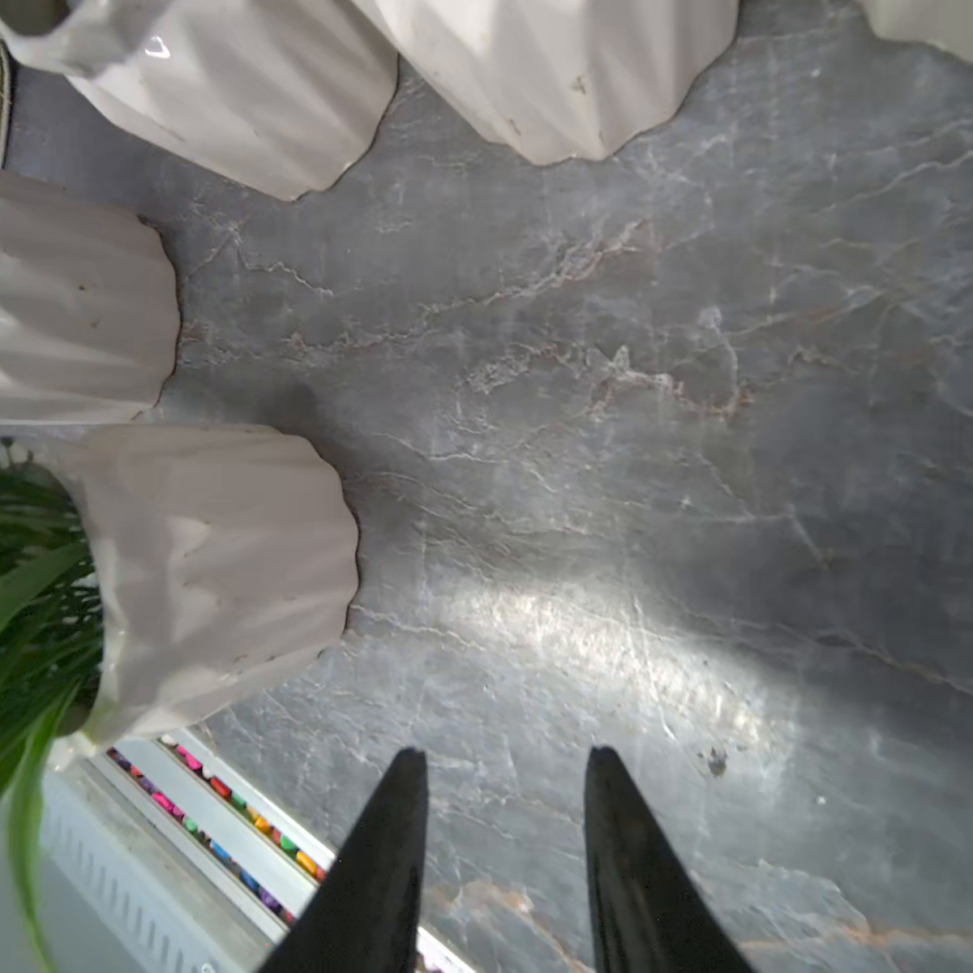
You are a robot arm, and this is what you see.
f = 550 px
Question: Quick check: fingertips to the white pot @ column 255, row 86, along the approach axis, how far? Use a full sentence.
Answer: Projected onto the approach axis, the distance from the fingertips to the white pot @ column 255, row 86 comes to 11.3 centimeters.

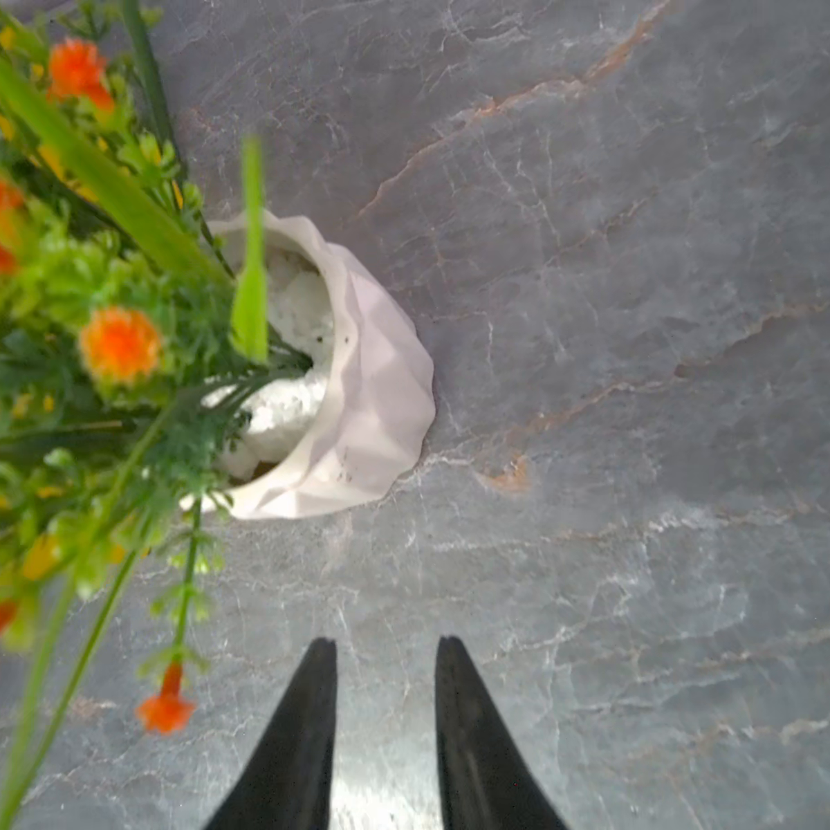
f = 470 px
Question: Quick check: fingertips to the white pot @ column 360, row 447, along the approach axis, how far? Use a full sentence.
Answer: Projected onto the approach axis, the distance from the fingertips to the white pot @ column 360, row 447 comes to 5.5 centimeters.

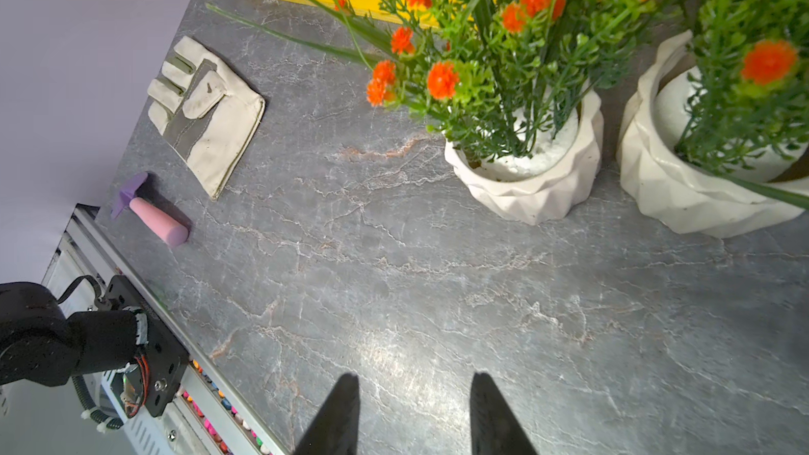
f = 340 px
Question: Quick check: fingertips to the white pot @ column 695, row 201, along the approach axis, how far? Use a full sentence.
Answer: Projected onto the approach axis, the distance from the fingertips to the white pot @ column 695, row 201 comes to 7.6 centimeters.

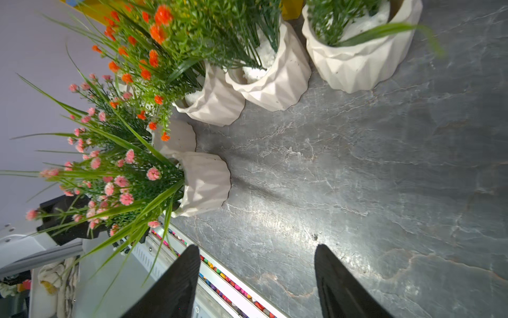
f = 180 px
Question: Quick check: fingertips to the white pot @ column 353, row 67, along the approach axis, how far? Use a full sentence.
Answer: Projected onto the approach axis, the distance from the fingertips to the white pot @ column 353, row 67 comes to 10.7 centimeters.

